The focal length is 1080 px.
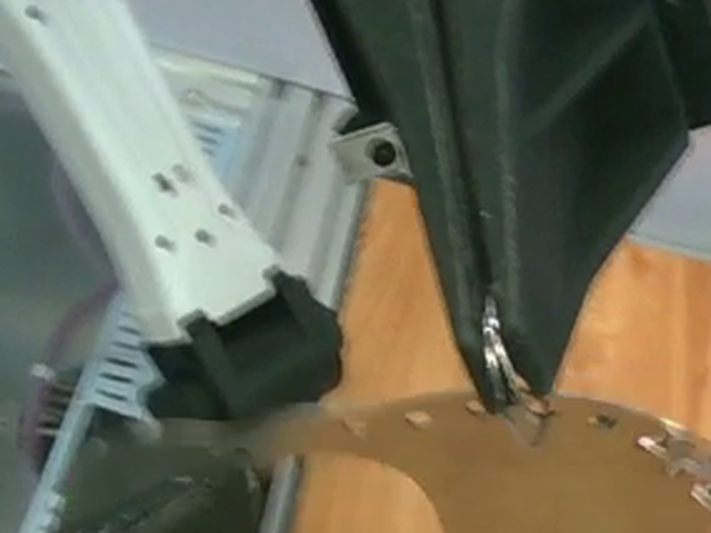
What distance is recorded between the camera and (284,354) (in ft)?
1.763

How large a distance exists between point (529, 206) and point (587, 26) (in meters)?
0.048

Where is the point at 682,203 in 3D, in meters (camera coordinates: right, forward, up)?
(0.262, 0.842, 0.052)

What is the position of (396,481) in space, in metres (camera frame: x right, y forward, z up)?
(0.027, 0.660, -0.131)

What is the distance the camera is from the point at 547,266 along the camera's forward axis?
0.483 feet

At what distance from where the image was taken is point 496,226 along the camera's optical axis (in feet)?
0.464

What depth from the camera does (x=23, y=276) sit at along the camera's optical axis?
2.349 feet

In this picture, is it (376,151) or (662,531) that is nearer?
(662,531)

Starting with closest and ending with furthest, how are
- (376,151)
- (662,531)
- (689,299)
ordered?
(662,531) → (376,151) → (689,299)

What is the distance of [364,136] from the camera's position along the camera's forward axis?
0.220 metres

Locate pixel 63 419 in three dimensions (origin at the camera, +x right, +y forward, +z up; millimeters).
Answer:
(-160, 659, -88)

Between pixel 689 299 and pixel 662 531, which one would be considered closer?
pixel 662 531

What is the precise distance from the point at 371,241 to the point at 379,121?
1.825ft

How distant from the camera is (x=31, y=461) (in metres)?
0.641

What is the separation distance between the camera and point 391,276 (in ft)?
2.487

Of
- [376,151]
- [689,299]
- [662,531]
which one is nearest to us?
[662,531]

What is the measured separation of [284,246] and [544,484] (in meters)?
0.625

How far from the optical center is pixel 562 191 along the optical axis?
0.162 m

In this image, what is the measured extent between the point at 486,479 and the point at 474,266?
28mm

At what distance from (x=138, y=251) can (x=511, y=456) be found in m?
0.401

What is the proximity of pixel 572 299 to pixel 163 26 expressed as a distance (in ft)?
2.422

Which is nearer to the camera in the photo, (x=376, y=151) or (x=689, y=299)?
(x=376, y=151)

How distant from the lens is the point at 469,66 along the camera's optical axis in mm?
149
